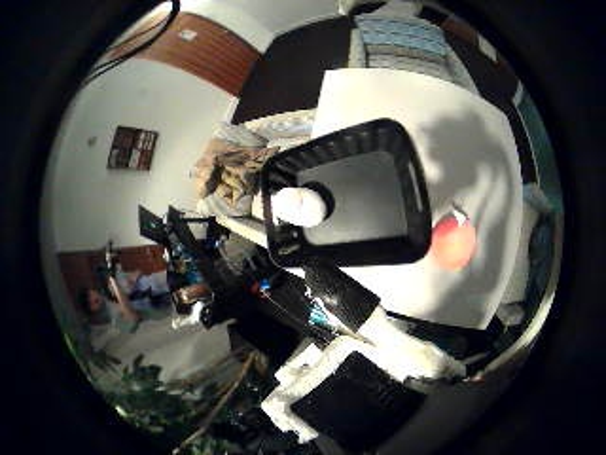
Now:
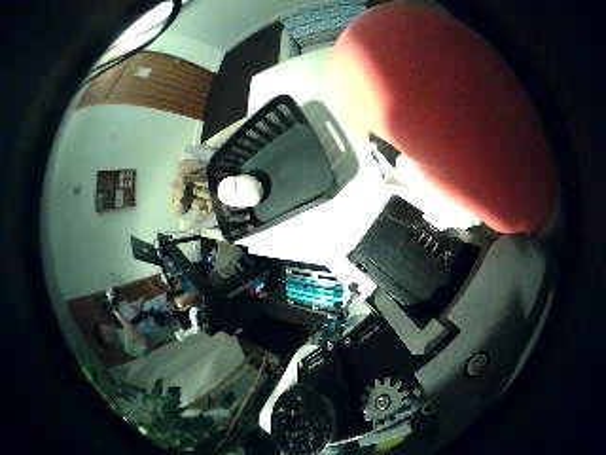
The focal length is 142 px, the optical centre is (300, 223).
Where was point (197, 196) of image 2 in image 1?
[226, 182]
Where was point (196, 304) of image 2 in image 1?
[202, 299]
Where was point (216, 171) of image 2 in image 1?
[275, 173]
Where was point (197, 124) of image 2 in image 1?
[232, 100]
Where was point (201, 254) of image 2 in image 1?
[209, 237]
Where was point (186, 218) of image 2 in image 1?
[207, 202]
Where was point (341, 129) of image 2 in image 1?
[424, 178]
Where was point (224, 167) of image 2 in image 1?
[284, 171]
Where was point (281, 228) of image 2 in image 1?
hidden
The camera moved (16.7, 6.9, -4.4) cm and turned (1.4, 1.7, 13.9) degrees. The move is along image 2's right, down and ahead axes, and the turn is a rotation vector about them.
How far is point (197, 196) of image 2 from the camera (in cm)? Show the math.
Match in image 1: (226, 182)
Lens distortion: too large to triangulate
Depth ≈ 85.3 cm
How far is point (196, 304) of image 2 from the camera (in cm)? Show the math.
Match in image 1: (202, 299)
Lens distortion: too large to triangulate
Depth ≈ 61.7 cm
